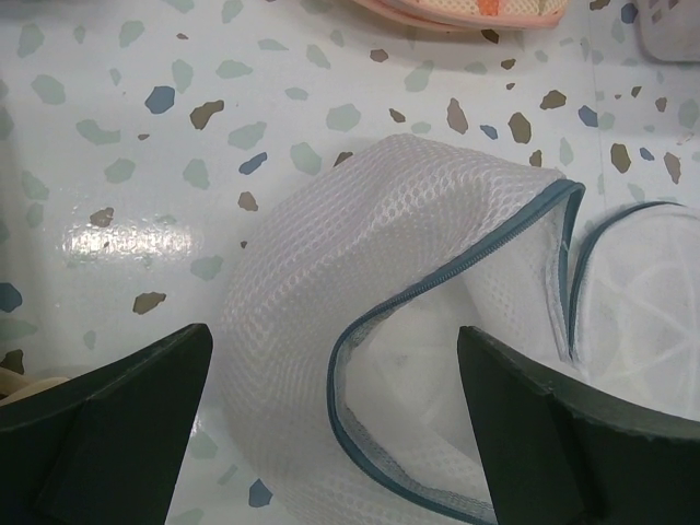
> lateral offset of the white basket near column 669, row 22 from the gripper fingers?
191 mm right
> fingertips to the white basket near column 669, row 22, forward component along the gripper's axis only?
187 mm
